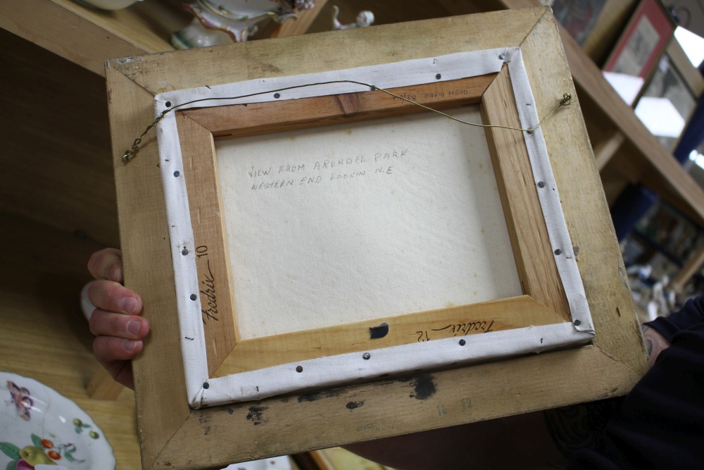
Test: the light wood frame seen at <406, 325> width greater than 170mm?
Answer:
Yes.
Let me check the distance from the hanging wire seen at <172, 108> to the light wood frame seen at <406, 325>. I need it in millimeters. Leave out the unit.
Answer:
254
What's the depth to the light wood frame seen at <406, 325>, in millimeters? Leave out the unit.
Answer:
521
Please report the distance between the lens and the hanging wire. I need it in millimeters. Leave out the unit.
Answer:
543
